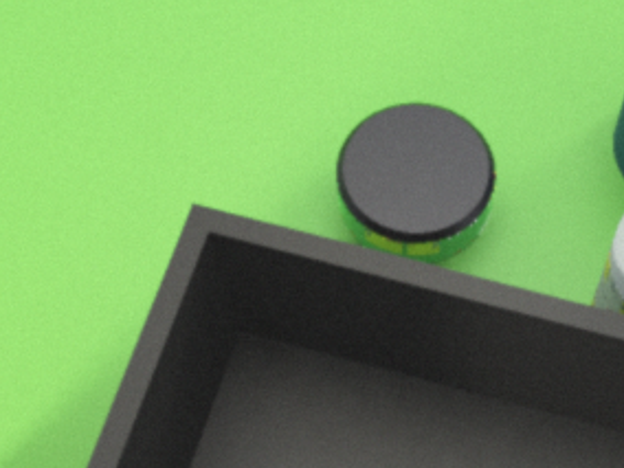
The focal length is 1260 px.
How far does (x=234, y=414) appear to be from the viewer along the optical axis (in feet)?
2.121

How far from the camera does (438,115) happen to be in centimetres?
67.9

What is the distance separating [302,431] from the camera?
2.099 ft

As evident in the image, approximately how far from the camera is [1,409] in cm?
66.0
